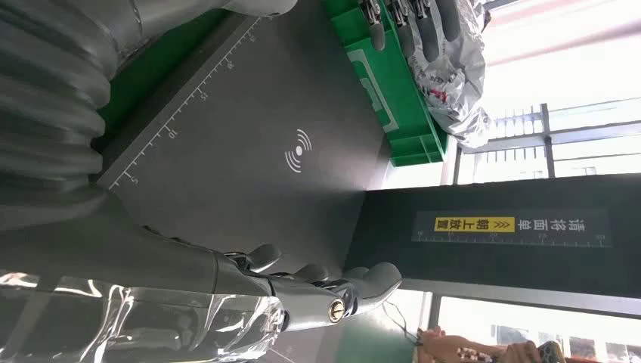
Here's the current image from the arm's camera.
Question: Is the spot at pixel (199,25) nearer to the point the photo was taken from than the spot at pixel (440,340)?
Answer: yes

Question: Depth reading at the spot at pixel (450,348)?
Answer: The spot at pixel (450,348) sits about 30.5 inches away.

Question: Can you measure the spot at pixel (440,340) to the spot at pixel (199,25)?
Answer: Just about 32.7 inches.

